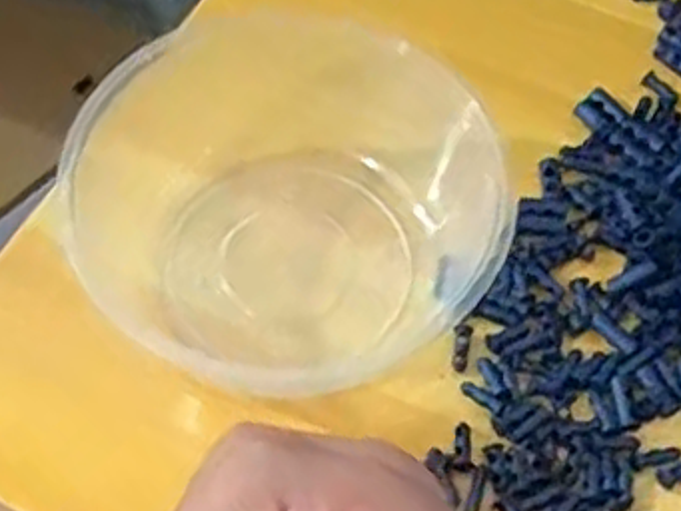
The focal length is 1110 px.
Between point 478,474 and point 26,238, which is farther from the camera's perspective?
point 26,238

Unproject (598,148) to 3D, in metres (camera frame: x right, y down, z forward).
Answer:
(0.099, -0.041, 0.433)

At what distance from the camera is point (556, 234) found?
1.354ft

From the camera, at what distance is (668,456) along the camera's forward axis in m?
0.370

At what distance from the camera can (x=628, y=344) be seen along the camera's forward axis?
1.280 feet

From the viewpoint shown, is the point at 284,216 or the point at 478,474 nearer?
the point at 478,474

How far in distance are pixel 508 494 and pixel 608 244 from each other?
105mm

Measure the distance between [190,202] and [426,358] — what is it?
4.25 inches

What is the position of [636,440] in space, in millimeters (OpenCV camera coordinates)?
(99, 62, 372)

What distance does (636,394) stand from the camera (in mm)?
380

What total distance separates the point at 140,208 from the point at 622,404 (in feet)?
0.614

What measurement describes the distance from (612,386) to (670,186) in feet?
0.280

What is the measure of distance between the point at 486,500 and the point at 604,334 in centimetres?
7.6

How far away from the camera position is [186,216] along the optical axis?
0.419 metres

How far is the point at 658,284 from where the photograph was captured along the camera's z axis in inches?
15.66

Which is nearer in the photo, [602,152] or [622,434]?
[622,434]

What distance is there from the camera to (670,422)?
37.6 cm

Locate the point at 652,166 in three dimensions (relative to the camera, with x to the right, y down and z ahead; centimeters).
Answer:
(11.8, -3.3, 42.7)

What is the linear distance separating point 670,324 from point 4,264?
0.238 metres

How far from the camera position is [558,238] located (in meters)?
0.412

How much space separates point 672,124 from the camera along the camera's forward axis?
17.30 inches
